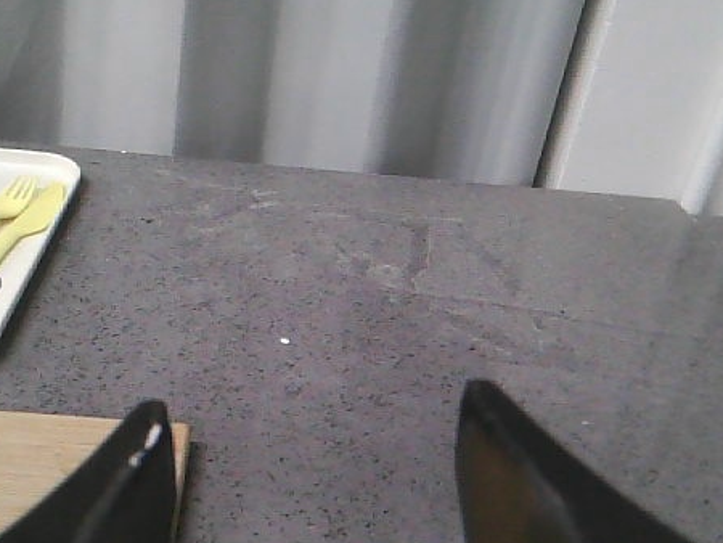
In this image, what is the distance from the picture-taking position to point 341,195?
65.0 cm

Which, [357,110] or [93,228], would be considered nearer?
[93,228]

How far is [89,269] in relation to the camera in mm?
508

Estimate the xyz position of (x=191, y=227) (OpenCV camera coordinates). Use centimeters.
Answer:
(-12.4, -3.2, 57.2)

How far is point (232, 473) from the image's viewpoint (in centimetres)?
38.3

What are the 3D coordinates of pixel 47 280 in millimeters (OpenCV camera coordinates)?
(-199, 6, 491)

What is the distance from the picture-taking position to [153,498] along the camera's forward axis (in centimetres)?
8.8

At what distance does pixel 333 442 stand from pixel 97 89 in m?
0.42

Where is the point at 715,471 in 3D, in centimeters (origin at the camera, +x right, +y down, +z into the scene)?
(18.5, 10.4, 43.8)

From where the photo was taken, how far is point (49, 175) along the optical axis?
592 mm

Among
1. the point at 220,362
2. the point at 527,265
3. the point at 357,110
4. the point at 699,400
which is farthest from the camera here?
the point at 357,110

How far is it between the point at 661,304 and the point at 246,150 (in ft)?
1.19

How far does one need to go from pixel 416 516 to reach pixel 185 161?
392mm

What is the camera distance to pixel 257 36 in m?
0.65

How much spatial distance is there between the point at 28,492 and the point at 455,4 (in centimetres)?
49.0

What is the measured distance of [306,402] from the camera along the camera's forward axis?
43.4 centimetres

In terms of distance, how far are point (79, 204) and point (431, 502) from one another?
0.34 metres

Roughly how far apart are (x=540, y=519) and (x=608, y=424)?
398 millimetres

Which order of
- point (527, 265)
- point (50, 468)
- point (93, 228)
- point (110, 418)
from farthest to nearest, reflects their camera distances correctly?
1. point (527, 265)
2. point (93, 228)
3. point (110, 418)
4. point (50, 468)

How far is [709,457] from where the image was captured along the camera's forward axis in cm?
44.7

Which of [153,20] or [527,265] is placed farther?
[153,20]

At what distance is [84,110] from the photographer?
686 millimetres

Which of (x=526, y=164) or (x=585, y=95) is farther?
(x=526, y=164)
